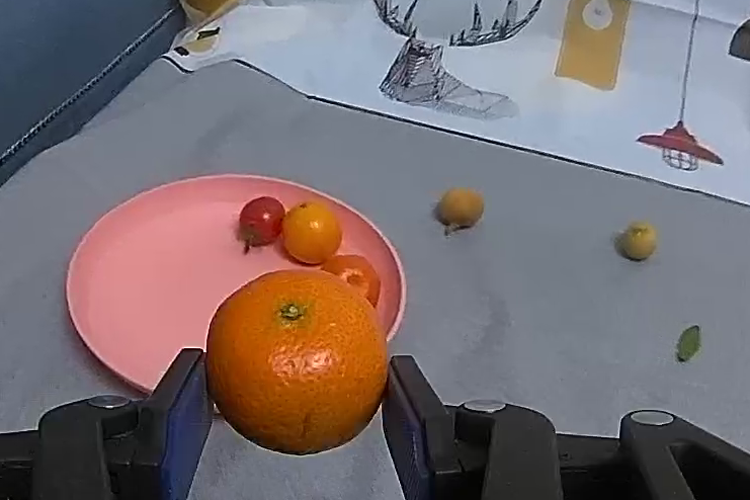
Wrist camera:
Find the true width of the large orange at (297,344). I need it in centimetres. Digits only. 3.1
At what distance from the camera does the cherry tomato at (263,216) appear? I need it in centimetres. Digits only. 49.1
